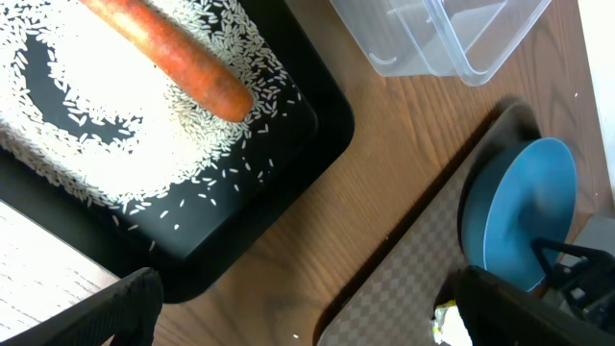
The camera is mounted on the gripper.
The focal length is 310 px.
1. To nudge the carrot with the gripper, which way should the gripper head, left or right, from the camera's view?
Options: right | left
left
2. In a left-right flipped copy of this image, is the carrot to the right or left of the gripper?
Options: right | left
right
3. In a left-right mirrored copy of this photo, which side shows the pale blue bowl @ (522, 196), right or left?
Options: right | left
left
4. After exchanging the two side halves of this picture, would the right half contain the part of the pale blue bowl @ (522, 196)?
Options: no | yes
no
